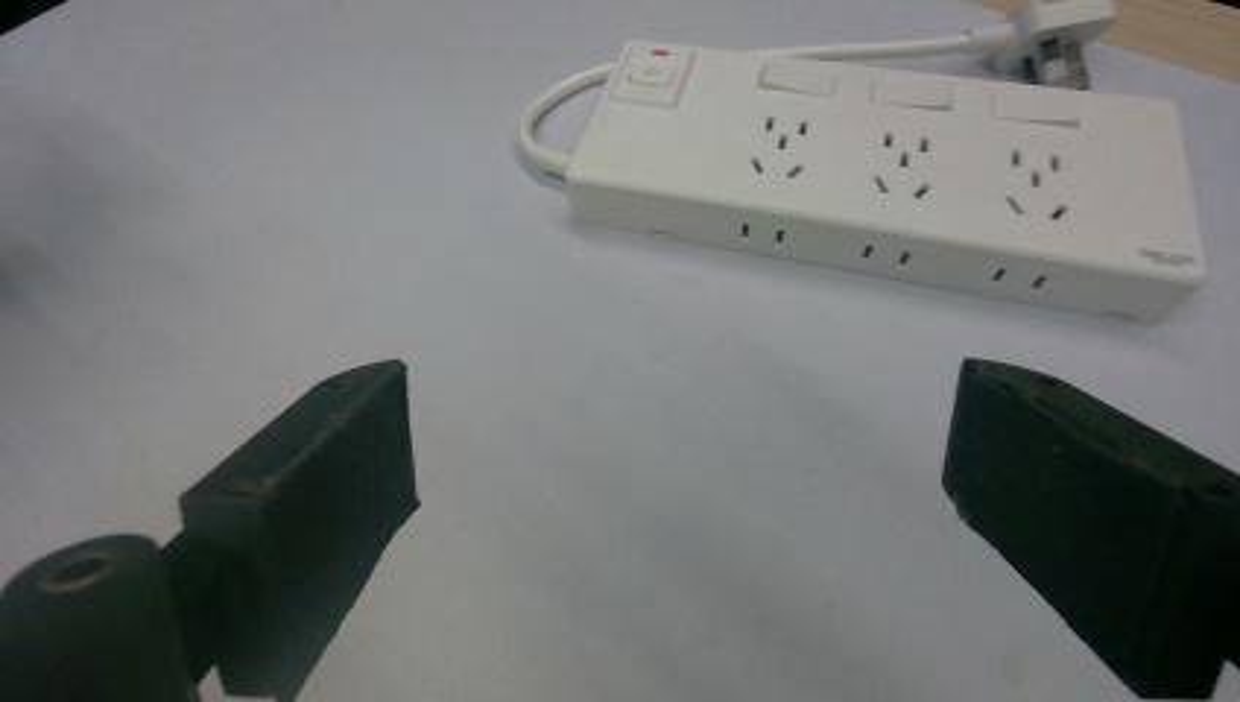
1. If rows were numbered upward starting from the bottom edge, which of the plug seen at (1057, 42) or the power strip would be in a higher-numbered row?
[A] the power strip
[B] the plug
B
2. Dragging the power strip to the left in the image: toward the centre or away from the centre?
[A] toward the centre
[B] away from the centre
A
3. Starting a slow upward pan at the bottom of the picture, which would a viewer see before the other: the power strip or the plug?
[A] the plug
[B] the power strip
B
